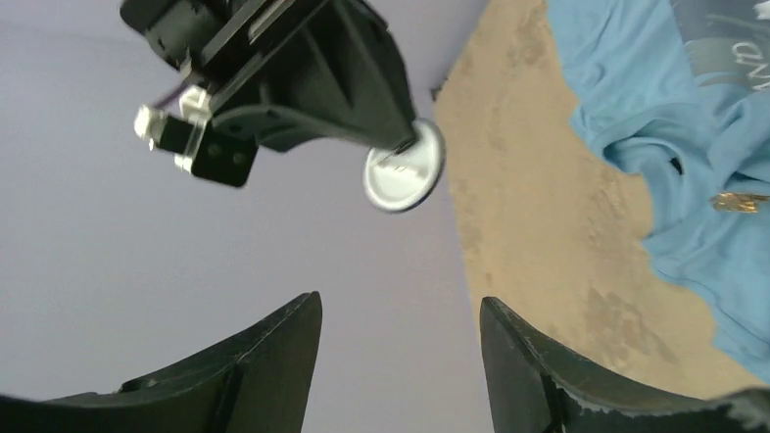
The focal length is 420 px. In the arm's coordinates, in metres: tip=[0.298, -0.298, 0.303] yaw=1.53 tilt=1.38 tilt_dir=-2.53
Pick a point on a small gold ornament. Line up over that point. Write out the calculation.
Small gold ornament: pixel (740, 201)
Going straight down, the gripper lands: right of the picture
Gap right in the picture ≈ -0.052 m
Gap up in the picture ≈ 0.058 m
Picture right, in the arm's axes = (cos(yaw), sin(yaw)) = (cos(1.53), sin(1.53)) = (0.041, 0.999)
Picture up, in the arm's axes = (-sin(yaw), cos(yaw)) = (-0.999, 0.041)
Move = gap right × picture right + gap up × picture up = -0.052 × (0.041, 0.999) + 0.058 × (-0.999, 0.041) = (-0.060, -0.050) m
Goal = tip + move = (0.298, -0.298) + (-0.060, -0.050) = (0.238, -0.348) m
Distance to move = √((-0.060)² + (-0.050)²) = 0.078 m
Lined up already (within 0.02 m)? 0.078 ≥ 0.02, so no
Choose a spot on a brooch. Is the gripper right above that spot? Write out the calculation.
Brooch: pixel (402, 178)
Going straight down, the gripper lands: right of the picture
Gap right in the picture ≈ -0.029 m
Gap up in the picture ≈ 0.051 m
Picture right, in the arm's axes = (cos(yaw), sin(yaw)) = (cos(1.53), sin(1.53)) = (0.041, 0.999)
Picture up, in the arm's axes = (-sin(yaw), cos(yaw)) = (-0.999, 0.041)
Move = gap right × picture right + gap up × picture up = -0.029 × (0.041, 0.999) + 0.051 × (-0.999, 0.041) = (-0.052, -0.027) m
Goal = tip + move = (0.298, -0.298) + (-0.052, -0.027) = (0.246, -0.325) m
Distance to move = √((-0.052)² + (-0.027)²) = 0.059 m
Lined up (within 0.02 m)? 0.059 ≥ 0.02, so no
